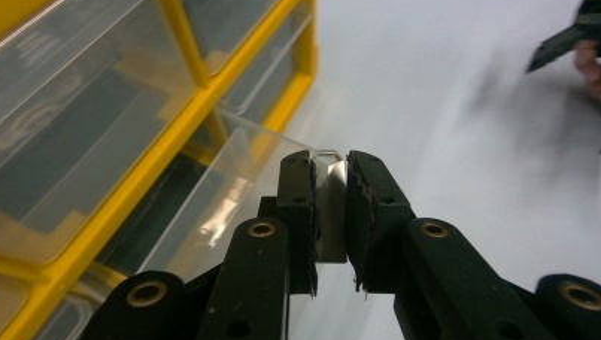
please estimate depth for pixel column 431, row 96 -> 13.3 inches
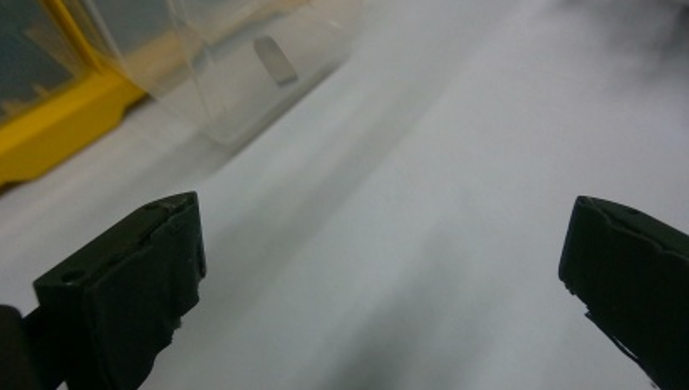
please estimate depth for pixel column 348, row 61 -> 9.7 inches
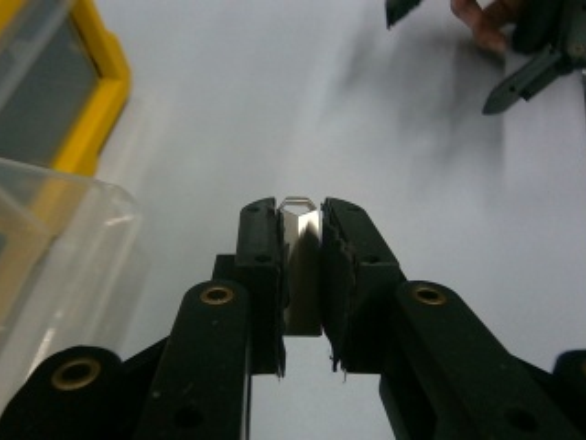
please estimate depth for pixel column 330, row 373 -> 8.7 inches
